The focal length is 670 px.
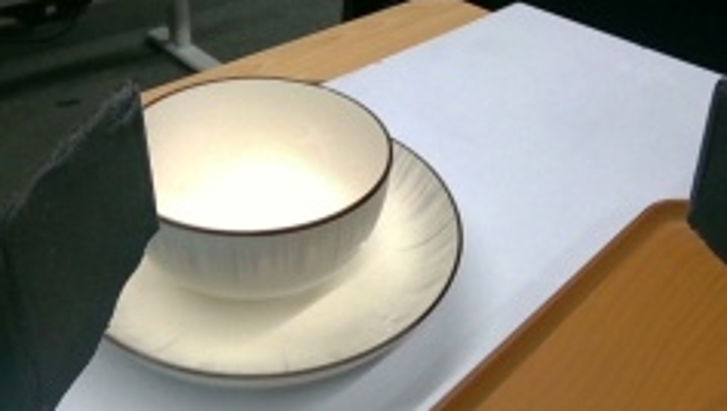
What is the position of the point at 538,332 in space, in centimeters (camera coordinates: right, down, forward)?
(7.6, 5.5, 29.3)

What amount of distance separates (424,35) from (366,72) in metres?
0.132

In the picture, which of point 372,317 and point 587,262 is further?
point 587,262

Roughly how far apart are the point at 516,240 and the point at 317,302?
11.6 centimetres

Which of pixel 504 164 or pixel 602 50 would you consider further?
pixel 602 50

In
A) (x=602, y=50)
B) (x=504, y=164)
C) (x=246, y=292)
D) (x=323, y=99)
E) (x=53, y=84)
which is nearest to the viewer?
(x=246, y=292)

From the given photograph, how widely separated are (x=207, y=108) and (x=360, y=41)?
29.7 cm

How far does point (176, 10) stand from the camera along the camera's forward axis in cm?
182.4

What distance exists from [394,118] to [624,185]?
0.500 feet

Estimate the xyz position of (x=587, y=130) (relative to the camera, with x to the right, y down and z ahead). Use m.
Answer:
(0.153, -0.052, 0.449)

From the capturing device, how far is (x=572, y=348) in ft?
0.967

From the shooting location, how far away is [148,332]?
10.49 inches

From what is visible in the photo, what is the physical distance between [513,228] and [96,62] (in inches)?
70.02

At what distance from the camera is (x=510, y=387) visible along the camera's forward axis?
277mm

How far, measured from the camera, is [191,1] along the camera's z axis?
7.517 feet

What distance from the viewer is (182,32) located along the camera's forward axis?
187.2 centimetres

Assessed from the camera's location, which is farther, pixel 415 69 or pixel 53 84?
pixel 53 84

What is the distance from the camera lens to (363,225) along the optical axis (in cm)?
26.2

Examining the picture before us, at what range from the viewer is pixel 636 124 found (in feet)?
1.511

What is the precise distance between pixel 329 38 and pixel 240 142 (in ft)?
0.944

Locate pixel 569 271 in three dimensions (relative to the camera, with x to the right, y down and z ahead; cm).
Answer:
(10.4, 3.3, 33.8)

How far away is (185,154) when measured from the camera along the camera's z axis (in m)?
0.315

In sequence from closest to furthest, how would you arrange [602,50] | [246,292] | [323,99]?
1. [246,292]
2. [323,99]
3. [602,50]
